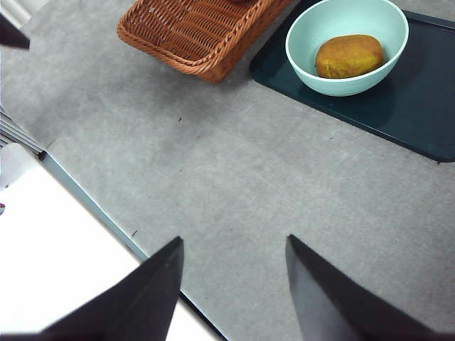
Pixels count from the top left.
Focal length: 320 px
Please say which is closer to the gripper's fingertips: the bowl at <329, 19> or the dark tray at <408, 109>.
the dark tray
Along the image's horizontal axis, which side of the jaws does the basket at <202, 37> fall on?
left
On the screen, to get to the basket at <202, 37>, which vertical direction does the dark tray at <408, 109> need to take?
up
